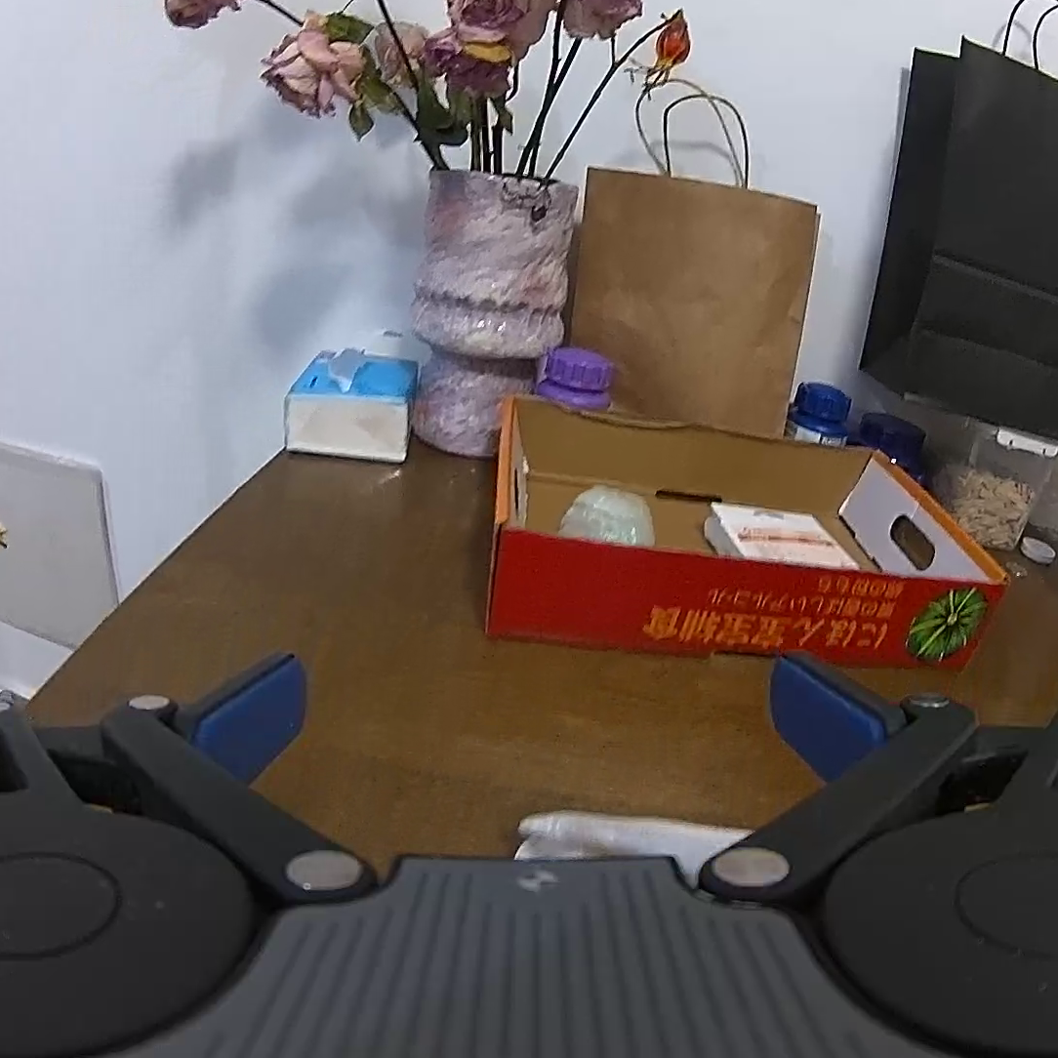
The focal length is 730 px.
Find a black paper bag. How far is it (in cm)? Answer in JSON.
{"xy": [1030, 221], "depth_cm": 48.6}
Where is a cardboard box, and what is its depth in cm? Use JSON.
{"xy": [921, 595], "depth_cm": 38.5}
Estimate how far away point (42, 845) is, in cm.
5.2
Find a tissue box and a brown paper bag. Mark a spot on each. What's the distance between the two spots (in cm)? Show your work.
Tissue box: pixel (351, 402), depth ~ 56.4 cm
Brown paper bag: pixel (693, 278), depth ~ 58.1 cm
Gap across the image ~ 29.7 cm
Depth gap = 58.1 - 56.4 = 1.7 cm
Straight-line distance = sqrt(gap across the image**2 + depth gap**2) = sqrt(29.7**2 + 1.7**2) = 29.7 cm
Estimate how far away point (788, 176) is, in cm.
60.2
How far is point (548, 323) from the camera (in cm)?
58.6
